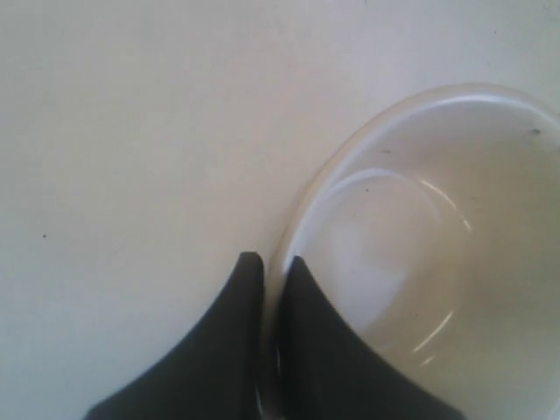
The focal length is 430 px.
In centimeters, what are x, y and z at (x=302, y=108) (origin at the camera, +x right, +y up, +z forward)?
(0.9, 3.2, 16.7)

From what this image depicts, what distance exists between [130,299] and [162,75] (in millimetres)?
78

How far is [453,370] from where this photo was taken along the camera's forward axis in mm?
162

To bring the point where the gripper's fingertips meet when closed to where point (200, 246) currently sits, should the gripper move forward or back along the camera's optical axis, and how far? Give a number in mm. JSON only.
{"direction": "forward", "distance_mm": 36}

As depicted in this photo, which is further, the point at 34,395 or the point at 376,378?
the point at 34,395

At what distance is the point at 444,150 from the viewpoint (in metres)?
0.15

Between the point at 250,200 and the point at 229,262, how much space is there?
24 millimetres

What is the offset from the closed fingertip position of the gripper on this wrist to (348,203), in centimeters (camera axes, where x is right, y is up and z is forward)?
(2.4, 2.9, 3.9)

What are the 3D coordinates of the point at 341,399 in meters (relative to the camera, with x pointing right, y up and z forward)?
(0.009, -0.030, 0.062)

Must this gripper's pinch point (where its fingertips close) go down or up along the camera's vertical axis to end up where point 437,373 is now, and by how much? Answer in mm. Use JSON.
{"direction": "down", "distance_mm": 34}

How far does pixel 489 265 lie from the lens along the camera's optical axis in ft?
0.55

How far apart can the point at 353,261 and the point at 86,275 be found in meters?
0.09

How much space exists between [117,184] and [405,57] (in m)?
0.12

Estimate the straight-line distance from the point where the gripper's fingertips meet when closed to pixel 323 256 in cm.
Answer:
4.3

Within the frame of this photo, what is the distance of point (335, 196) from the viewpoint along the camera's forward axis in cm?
15.7

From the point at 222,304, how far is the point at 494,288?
0.389 feet

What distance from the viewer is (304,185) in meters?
0.17

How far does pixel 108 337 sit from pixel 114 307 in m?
0.01

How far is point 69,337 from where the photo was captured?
143mm

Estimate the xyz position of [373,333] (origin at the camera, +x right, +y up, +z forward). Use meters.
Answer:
(0.036, -0.055, 0.166)

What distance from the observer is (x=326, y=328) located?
8.6 centimetres

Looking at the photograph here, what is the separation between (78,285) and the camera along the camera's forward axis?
14.3 centimetres

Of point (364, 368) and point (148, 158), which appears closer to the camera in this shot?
point (364, 368)

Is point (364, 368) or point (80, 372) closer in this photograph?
point (364, 368)

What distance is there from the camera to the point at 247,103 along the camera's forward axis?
16.0cm
